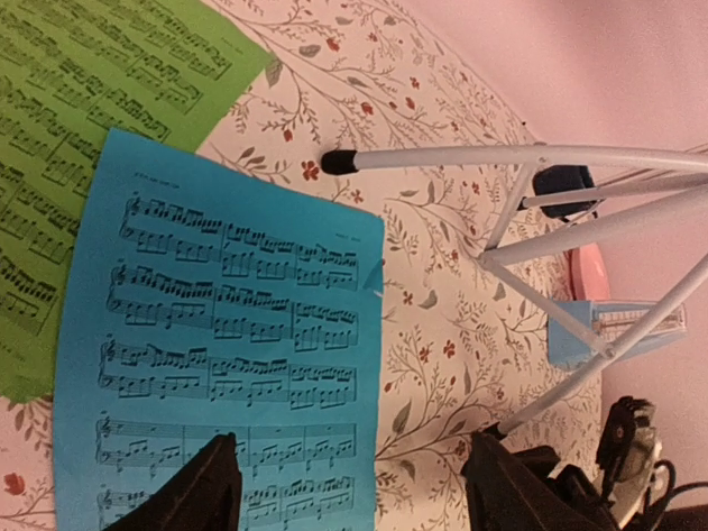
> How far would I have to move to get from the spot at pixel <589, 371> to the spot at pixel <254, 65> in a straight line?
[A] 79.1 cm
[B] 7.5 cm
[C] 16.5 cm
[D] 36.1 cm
D
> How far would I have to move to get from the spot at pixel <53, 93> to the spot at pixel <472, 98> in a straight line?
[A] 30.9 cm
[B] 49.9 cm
B
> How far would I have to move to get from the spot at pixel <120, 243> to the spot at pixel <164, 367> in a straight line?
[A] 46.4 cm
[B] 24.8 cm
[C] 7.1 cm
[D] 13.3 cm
C
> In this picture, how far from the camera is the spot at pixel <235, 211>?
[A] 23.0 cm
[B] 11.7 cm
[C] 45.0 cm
A
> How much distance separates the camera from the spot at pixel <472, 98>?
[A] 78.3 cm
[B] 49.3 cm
B
